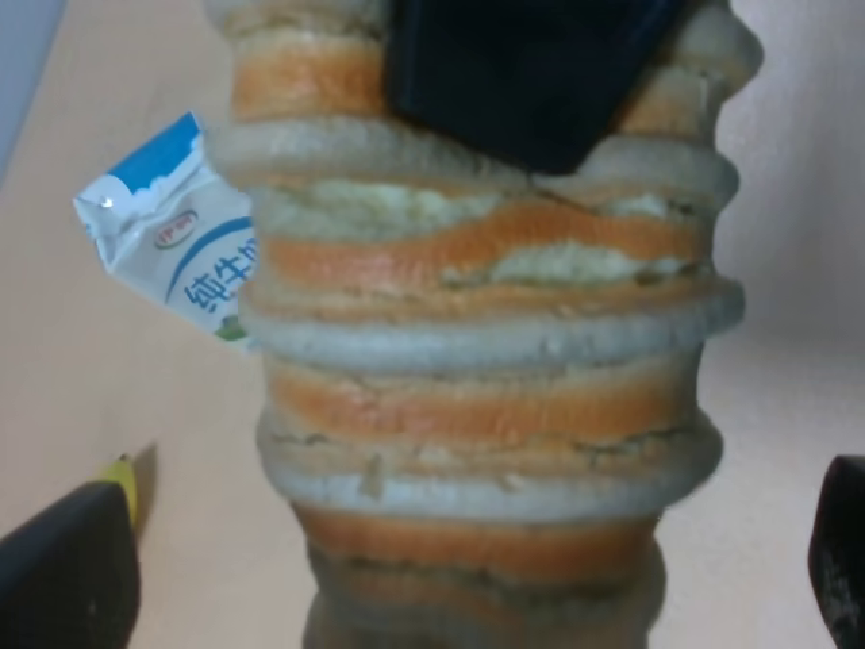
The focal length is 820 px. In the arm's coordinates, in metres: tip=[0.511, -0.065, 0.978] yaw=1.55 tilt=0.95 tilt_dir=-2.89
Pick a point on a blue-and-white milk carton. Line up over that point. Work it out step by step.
Blue-and-white milk carton: at (177, 237)
Where the gripper would land: (462, 529)
Gap right in the picture ≈ -0.164 m
Gap up in the picture ≈ 0.168 m
Picture right, in the arm's axes = (cos(yaw), sin(yaw)) = (cos(1.55), sin(1.55)) = (0.021, 1.000)
Picture up, in the arm's axes = (-sin(yaw), cos(yaw)) = (-1.000, 0.021)
Move = gap right × picture right + gap up × picture up = -0.164 × (0.021, 1.000) + 0.168 × (-1.000, 0.021) = (-0.171, -0.160) m
Goal = tip + move = (0.511, -0.065) + (-0.171, -0.160) = (0.340, -0.225) m
Length of the move = √((-0.171)² + (-0.160)²) = 0.234 m
Lined up already (within 0.02 m)? 0.234 ≥ 0.02, so no
